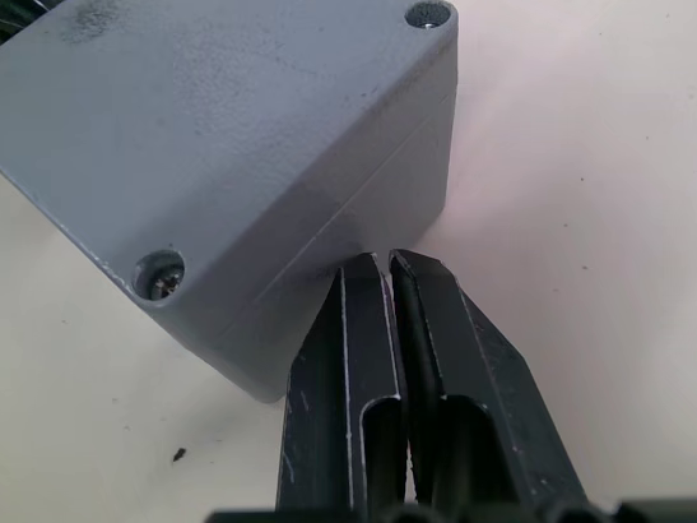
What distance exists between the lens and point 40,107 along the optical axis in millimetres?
84

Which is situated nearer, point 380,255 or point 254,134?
point 254,134

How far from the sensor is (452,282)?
0.272 feet

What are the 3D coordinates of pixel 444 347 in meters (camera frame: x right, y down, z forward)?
(0.013, 0.012, 0.067)

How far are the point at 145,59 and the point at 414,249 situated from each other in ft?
0.22

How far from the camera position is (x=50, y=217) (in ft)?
0.24

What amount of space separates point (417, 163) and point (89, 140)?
59 millimetres

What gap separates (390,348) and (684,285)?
2.97 inches

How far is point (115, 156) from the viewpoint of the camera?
7.6cm

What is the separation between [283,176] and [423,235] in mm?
55

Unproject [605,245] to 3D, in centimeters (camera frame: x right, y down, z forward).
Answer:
(5.7, -0.4, 11.2)

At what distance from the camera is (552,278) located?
10.9 centimetres

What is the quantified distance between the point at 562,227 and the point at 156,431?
0.10m

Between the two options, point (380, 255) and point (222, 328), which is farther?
point (380, 255)

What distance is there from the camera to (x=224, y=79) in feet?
0.27

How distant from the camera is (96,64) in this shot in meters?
0.09

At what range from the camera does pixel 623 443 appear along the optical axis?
0.301 ft

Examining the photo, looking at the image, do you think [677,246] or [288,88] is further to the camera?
[677,246]

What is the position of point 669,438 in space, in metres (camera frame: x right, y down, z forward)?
(0.058, 0.032, 0.091)

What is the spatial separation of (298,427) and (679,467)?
73 millimetres

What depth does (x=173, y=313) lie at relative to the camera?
6.6 cm
